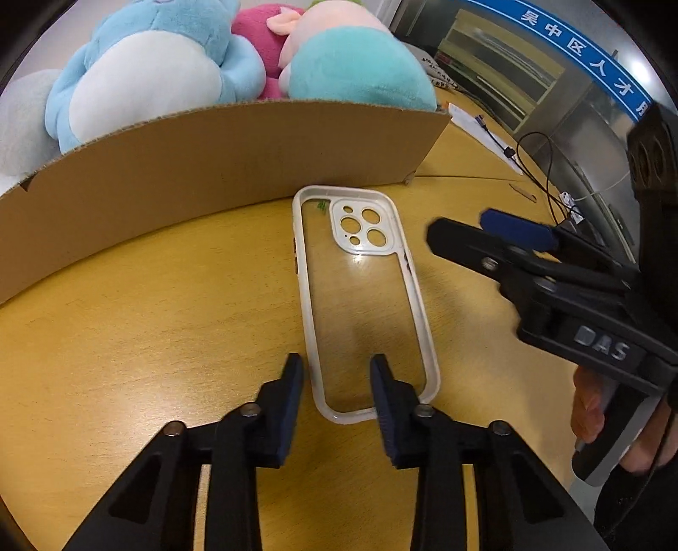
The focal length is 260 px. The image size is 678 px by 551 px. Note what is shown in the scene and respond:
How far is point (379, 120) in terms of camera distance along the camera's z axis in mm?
130

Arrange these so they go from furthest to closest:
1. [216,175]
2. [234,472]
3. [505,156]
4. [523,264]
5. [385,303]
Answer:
[505,156] > [385,303] > [216,175] > [523,264] > [234,472]

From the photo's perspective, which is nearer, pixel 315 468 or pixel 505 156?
pixel 315 468

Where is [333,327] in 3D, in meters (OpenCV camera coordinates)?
(0.000, 0.020, 0.149)

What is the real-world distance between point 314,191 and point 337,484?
18.5cm

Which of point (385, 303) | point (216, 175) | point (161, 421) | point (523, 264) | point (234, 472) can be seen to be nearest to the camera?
point (234, 472)

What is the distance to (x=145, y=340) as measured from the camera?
0.115 meters

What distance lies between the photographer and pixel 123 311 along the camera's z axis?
0.116m

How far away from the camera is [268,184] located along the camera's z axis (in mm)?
150

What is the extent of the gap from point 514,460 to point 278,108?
0.542ft

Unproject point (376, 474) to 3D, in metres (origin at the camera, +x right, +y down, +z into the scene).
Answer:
(0.024, 0.102, 0.119)

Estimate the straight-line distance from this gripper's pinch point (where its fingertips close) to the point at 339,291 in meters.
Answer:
0.046

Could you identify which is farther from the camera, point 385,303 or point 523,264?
point 385,303

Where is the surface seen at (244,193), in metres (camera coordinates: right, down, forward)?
(-0.056, -0.062, 0.147)

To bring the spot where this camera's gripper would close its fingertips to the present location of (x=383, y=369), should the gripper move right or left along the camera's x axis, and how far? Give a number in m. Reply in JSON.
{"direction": "right", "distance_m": 0.021}

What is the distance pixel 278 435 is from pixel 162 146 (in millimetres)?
127

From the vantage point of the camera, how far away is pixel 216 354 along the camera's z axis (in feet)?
0.408

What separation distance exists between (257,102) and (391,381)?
0.133 metres

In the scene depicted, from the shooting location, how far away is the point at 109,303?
114 millimetres

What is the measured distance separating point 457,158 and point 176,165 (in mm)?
323

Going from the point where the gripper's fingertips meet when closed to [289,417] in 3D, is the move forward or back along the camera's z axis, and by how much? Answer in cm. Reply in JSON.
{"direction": "back", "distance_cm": 4.8}

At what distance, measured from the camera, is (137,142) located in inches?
2.95

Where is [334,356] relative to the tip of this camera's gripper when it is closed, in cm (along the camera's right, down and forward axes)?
(0.1, 0.1, 1.1)

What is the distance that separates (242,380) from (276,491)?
6.3 centimetres

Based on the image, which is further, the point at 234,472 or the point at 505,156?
the point at 505,156

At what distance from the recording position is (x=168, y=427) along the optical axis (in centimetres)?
6.6

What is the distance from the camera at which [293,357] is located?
11.5 cm
